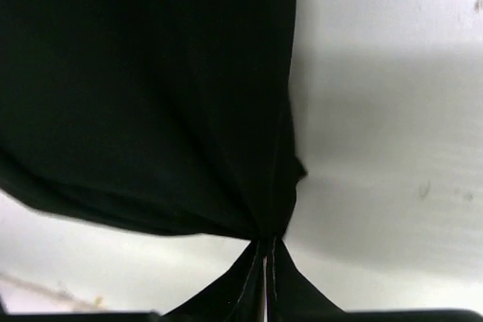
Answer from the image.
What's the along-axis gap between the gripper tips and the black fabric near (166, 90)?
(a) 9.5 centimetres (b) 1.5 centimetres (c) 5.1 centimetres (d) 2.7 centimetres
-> c
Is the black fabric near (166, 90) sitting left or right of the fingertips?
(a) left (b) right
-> a
